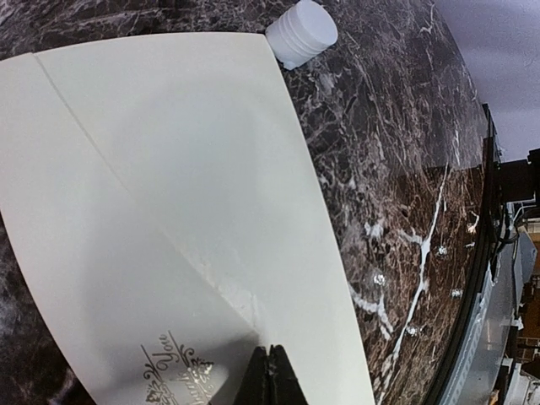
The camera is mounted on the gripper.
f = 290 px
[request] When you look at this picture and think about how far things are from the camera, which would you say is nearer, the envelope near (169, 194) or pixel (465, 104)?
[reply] It's the envelope near (169, 194).
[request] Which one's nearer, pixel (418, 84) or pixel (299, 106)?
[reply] That would be pixel (299, 106).
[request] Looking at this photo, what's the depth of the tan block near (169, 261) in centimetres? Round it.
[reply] I can't find the tan block in this picture.
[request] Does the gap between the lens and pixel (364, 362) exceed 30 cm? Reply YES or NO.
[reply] NO
